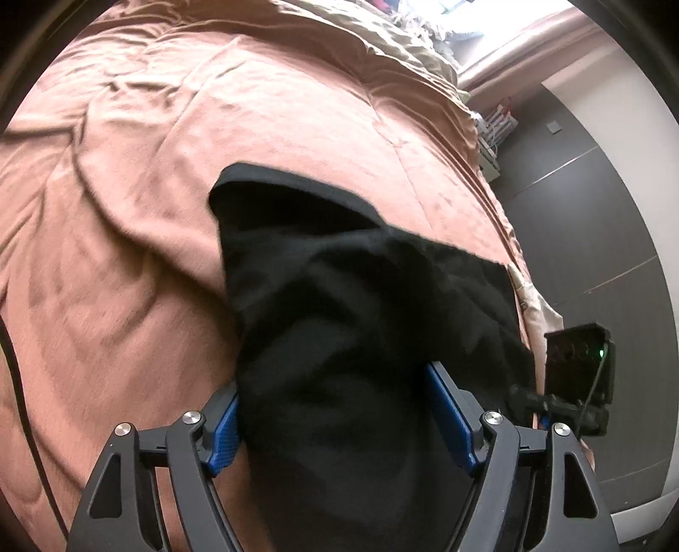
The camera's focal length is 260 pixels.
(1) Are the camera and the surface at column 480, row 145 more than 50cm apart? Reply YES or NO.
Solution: YES
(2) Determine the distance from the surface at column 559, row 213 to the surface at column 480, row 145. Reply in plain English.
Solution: Between the surface at column 559, row 213 and the surface at column 480, row 145, the distance is 60.1cm.
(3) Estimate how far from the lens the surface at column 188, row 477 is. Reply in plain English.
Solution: The distance from the camera to the surface at column 188, row 477 is 4.4cm.
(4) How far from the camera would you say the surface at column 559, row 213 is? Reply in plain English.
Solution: From where the picture was taken, the surface at column 559, row 213 is about 104.1cm away.
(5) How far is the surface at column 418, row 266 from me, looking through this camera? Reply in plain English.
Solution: The distance between the lens and the surface at column 418, row 266 is 9.9cm.
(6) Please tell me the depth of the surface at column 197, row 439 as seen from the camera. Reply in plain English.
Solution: The depth of the surface at column 197, row 439 is 6.2cm.
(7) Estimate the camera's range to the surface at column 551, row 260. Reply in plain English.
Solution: The photo places the surface at column 551, row 260 at a depth of 110.1cm.
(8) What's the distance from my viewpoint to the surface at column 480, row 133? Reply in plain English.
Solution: The range from the camera to the surface at column 480, row 133 is 112.2cm.
